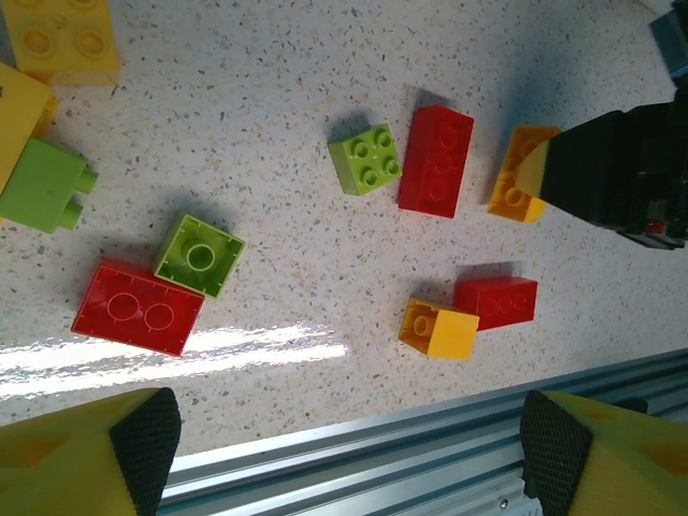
<question>Hit the red lego at (130, 306) from its left side, as seen in the image: would it move toward the picture's middle?</question>
<answer>yes</answer>
<question>Were the larger light green plastic brick at (46, 176) exchanged with an item placed at the very middle of the picture, in which direction, right or left, would the larger light green plastic brick at (46, 176) be carried?</question>
<answer>right</answer>
<question>If the robot grabbed at the view's centre and missed the red lego at (130, 306), which way should the next attempt move, right or left?</question>
<answer>left</answer>
